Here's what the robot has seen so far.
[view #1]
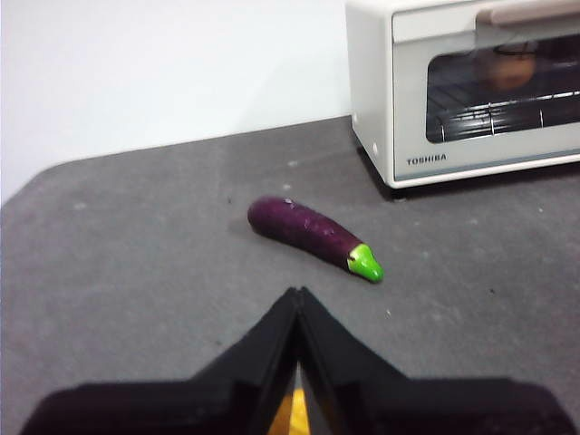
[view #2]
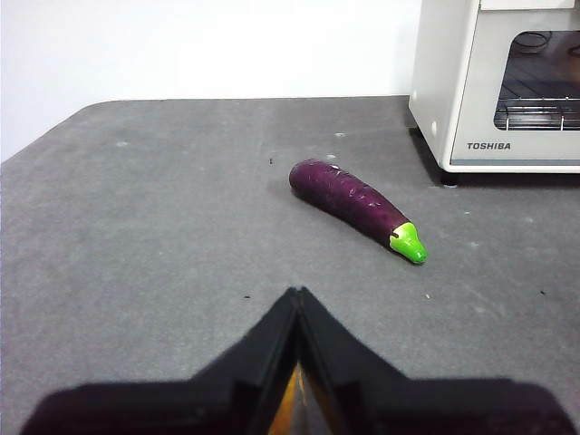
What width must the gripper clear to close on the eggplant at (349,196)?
3.9 centimeters

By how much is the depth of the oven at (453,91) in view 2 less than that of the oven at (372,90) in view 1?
6.3 centimeters

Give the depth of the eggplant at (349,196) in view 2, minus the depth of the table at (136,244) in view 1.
-9.4 centimeters

